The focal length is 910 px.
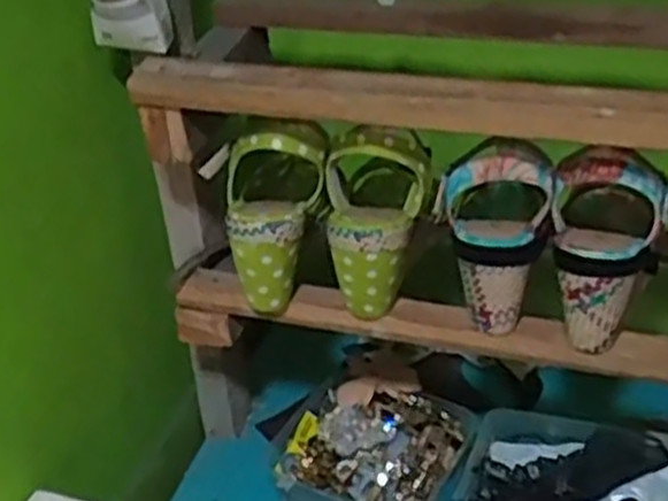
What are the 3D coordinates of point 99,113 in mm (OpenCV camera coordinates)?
(-196, -115, 759)

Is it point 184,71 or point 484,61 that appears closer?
point 184,71

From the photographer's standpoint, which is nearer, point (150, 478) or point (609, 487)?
point (609, 487)

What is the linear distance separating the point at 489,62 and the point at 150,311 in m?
0.421

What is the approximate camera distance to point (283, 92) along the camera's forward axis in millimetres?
646

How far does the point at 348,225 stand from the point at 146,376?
345mm

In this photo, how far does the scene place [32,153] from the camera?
0.699m

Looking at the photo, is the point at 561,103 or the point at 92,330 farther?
the point at 92,330

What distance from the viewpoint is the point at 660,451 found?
826 millimetres

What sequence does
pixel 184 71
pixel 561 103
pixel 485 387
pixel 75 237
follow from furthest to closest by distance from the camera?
1. pixel 485 387
2. pixel 75 237
3. pixel 184 71
4. pixel 561 103

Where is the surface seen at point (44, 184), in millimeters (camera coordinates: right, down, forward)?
(-228, -52, 713)

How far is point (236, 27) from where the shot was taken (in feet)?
2.752

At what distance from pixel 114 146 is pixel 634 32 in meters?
0.432

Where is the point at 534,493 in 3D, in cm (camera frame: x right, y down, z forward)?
(17.9, 21.8, 82.3)

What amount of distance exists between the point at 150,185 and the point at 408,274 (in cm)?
24.9

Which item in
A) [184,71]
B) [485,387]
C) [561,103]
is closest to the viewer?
[561,103]

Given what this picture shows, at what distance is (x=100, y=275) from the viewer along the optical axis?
80.5cm

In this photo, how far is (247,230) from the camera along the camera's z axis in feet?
2.255

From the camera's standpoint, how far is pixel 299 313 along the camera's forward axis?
749 mm

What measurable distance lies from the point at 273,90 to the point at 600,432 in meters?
0.459

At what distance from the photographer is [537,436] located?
88.8cm

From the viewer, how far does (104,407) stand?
33.09 inches

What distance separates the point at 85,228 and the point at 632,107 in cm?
44.7
